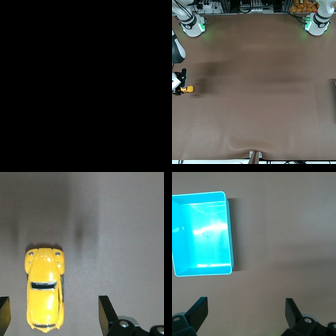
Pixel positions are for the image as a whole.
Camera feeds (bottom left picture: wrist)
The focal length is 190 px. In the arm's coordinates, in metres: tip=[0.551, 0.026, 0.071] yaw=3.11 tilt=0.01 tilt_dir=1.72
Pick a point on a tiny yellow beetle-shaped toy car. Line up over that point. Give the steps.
Tiny yellow beetle-shaped toy car: at (44, 295)
Where the gripper would land: (56, 285)
Error right in the picture ≈ -0.013 m
Error up in the picture ≈ -0.010 m
Picture right, in the arm's axes = (cos(yaw), sin(yaw)) = (cos(3.11), sin(3.11)) = (-1.000, 0.032)
Picture up, in the arm's axes = (-sin(yaw), cos(yaw)) = (-0.032, -1.000)
Move = error right · picture right + error up · picture up = -0.013 · (-1.000, 0.032) + (-0.010) · (-0.032, -1.000) = (0.013, 0.010) m
New position = tip + move = (0.551, 0.026) + (0.013, 0.010) = (0.564, 0.036) m
Length of the move = √(0.013² + 0.010²) = 0.016 m
Already lined up (within 0.02 m)? 0.016 < 0.02, so yes
